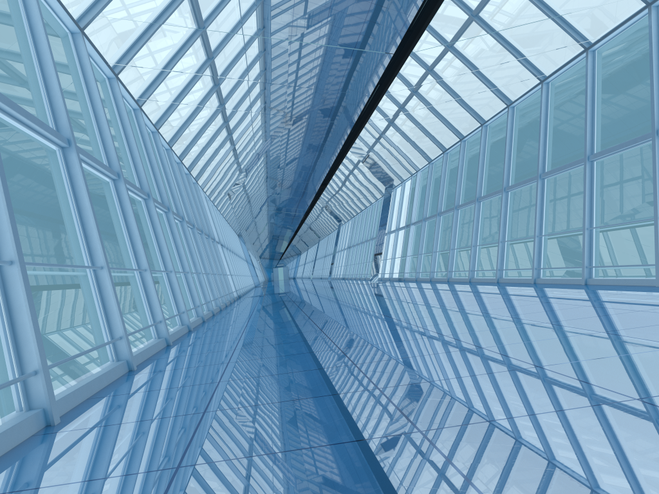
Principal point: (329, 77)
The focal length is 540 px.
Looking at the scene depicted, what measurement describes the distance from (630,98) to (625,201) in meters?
8.80

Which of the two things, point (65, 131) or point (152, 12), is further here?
point (152, 12)

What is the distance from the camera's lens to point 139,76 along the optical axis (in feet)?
32.7

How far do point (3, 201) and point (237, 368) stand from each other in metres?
2.33

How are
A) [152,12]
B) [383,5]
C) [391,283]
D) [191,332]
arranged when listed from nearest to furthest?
[383,5] < [152,12] < [191,332] < [391,283]

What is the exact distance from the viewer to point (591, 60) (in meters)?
11.3

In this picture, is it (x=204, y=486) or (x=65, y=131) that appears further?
(x=65, y=131)

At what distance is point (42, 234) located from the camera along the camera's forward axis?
24.7 metres

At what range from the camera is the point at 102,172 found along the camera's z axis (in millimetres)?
7042

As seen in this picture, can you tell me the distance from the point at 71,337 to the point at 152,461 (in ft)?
73.1

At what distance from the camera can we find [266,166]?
16.9 metres

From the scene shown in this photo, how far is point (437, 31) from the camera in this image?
7.42m

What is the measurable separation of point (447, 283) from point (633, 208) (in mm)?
27194

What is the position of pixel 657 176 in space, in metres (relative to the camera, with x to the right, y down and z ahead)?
(5.03, 1.52, 8.36)

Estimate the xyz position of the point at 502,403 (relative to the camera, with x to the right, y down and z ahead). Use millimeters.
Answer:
(835, 1572, 2623)

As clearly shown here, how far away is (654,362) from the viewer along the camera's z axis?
3145 mm

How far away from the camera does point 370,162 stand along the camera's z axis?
56.8 feet

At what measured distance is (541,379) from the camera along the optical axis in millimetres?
3032

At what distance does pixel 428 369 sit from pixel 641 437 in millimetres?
1837

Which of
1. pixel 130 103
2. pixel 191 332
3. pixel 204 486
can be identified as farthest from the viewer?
pixel 130 103

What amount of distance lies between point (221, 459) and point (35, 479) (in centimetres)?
77

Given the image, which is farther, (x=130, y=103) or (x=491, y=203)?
(x=491, y=203)

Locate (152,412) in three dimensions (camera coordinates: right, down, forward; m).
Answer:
(-1.05, 1.99, 3.23)
